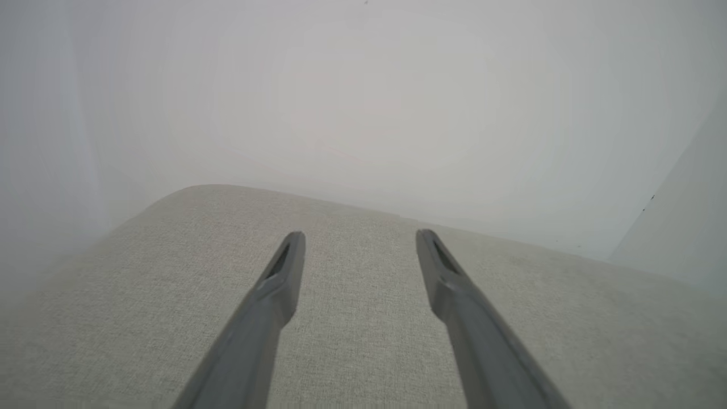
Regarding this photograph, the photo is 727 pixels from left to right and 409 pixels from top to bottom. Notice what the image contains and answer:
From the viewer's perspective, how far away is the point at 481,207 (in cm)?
68.4

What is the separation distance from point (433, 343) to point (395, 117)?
448 mm

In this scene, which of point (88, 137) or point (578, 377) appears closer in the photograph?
point (578, 377)

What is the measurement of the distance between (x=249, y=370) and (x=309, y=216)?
38.0 centimetres

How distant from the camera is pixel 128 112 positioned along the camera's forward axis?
1.894ft

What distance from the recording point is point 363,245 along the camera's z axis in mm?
382

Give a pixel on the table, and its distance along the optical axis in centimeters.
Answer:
(113, 295), 25.2 centimeters

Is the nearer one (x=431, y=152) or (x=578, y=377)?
(x=578, y=377)

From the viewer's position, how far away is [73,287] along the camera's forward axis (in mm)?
254

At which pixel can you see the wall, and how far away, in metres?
(363, 103), 0.576 metres

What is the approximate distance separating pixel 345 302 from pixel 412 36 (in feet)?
1.58

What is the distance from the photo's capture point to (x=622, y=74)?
55.3 cm

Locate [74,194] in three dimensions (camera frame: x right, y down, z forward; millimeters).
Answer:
(-633, 2, 592)

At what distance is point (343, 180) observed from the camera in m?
0.65

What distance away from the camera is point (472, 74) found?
55.2cm

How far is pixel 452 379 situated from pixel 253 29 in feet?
1.98

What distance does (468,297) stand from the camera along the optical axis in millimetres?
70

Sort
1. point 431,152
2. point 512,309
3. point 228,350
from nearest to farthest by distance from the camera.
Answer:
point 228,350 < point 512,309 < point 431,152

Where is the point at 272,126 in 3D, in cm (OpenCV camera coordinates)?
(-19.0, -14.4, 59.6)
